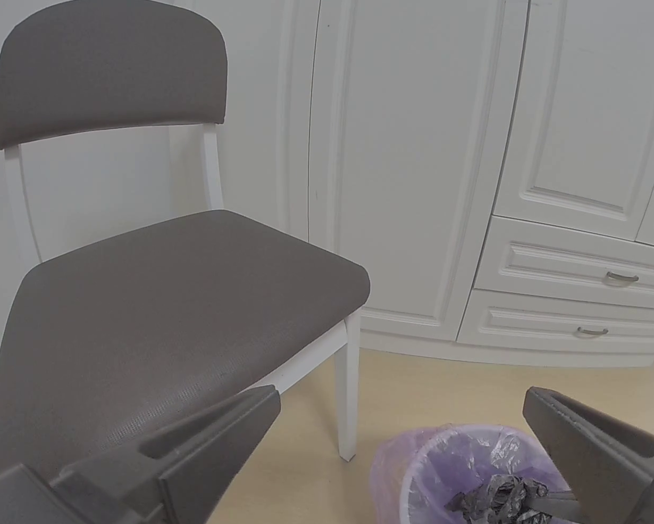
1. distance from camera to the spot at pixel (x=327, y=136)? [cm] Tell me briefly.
Seen from the camera, the spot at pixel (x=327, y=136) lies at a depth of 54.0 cm.
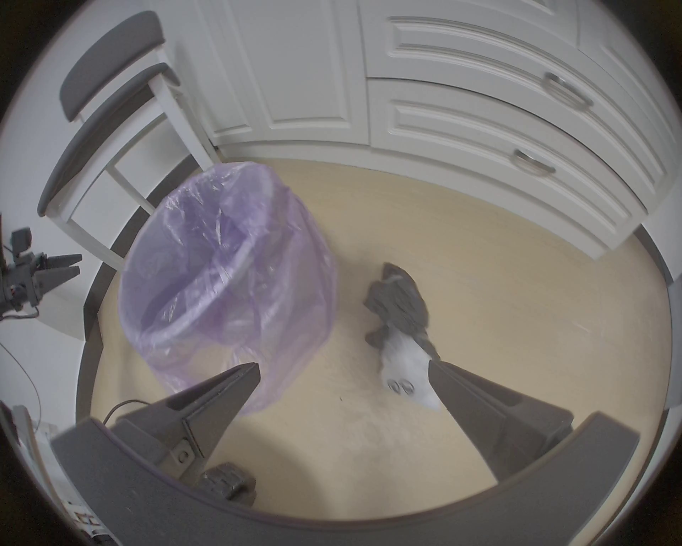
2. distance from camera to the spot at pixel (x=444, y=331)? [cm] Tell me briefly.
Seen from the camera, the spot at pixel (x=444, y=331) lies at a depth of 29.4 cm.
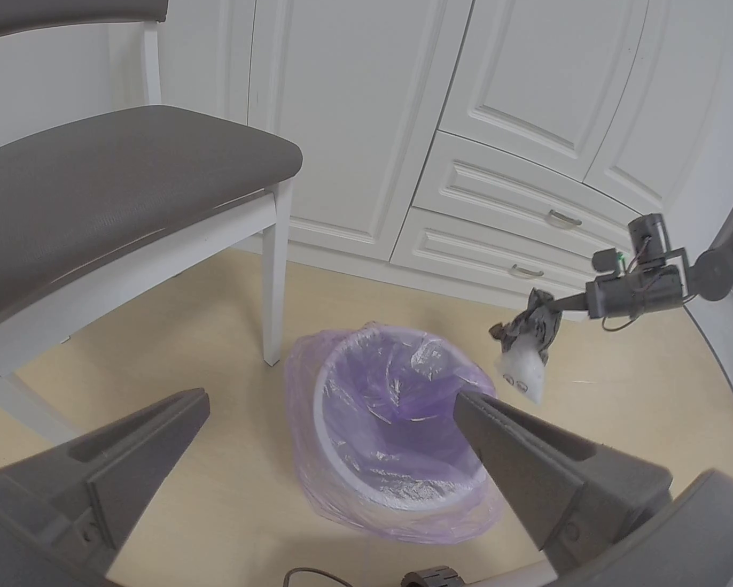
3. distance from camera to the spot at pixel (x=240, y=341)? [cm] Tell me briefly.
Seen from the camera, the spot at pixel (x=240, y=341) lies at a depth of 56.7 cm.
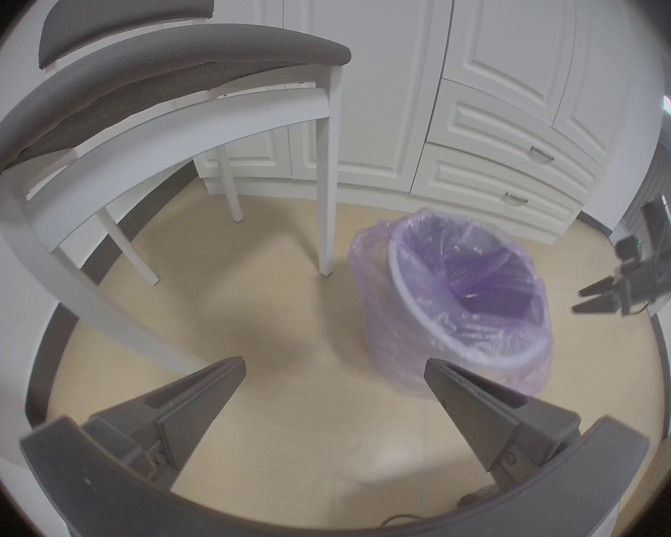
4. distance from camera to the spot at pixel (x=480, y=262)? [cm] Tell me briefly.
Seen from the camera, the spot at pixel (x=480, y=262) lies at a depth of 25.7 cm.
